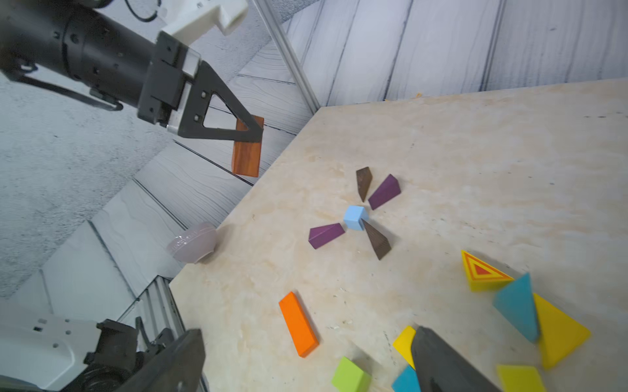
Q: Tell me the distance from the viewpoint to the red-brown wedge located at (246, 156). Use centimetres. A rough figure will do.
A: approximately 23 centimetres
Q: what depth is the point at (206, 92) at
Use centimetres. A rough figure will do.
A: approximately 20 centimetres
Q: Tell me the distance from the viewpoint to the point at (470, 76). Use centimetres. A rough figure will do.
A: approximately 45 centimetres
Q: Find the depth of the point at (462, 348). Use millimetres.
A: approximately 230 millimetres
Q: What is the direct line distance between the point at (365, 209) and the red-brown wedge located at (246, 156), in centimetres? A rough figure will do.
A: approximately 25 centimetres
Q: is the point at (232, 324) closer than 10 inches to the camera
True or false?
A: false
